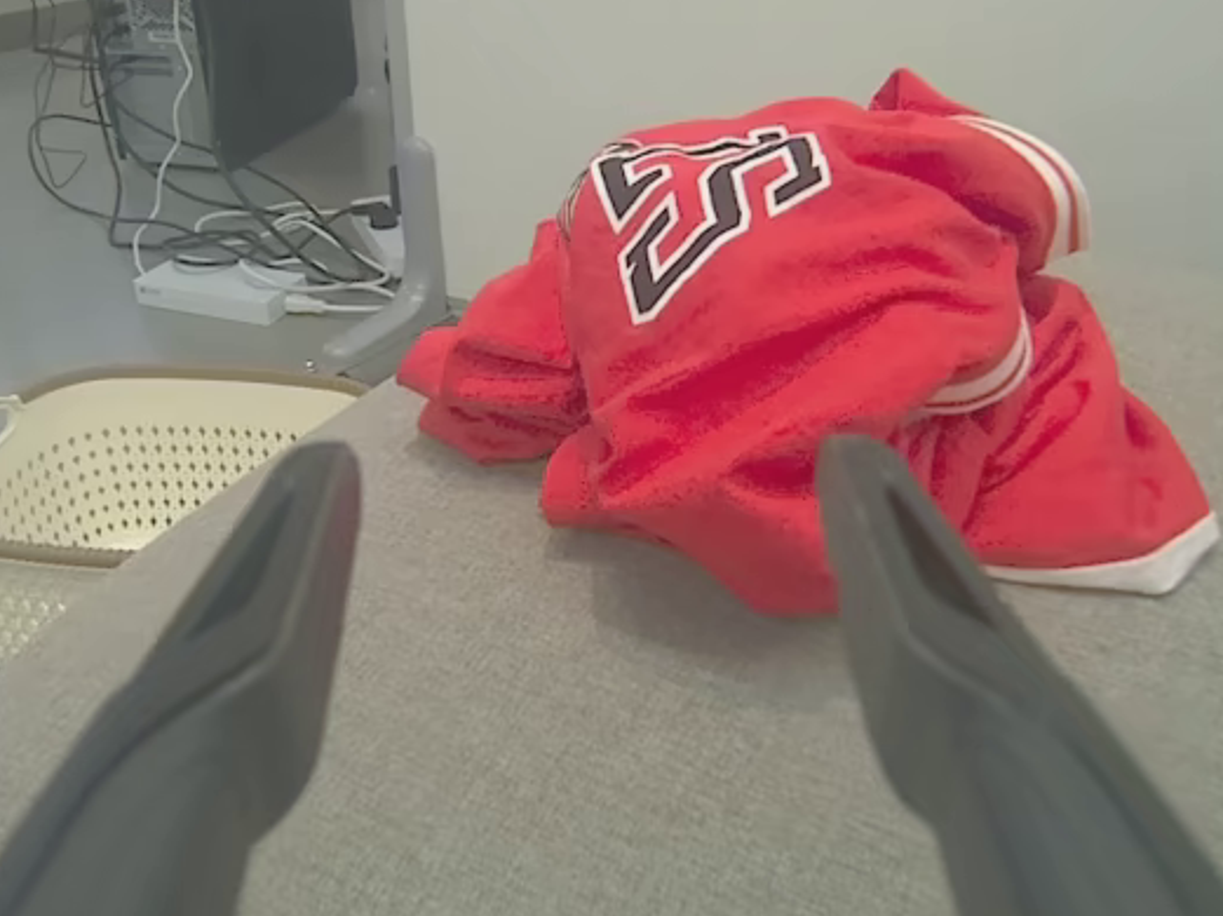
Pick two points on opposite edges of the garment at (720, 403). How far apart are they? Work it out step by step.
Physical size ≈ 19.7 cm
Endpoints: (482, 460), (1094, 316)
Apparent size = √((1094 − 482)² + (460 − 316)²) = 629 px
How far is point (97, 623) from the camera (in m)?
0.356
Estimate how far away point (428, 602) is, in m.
0.323
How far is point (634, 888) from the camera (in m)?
0.242
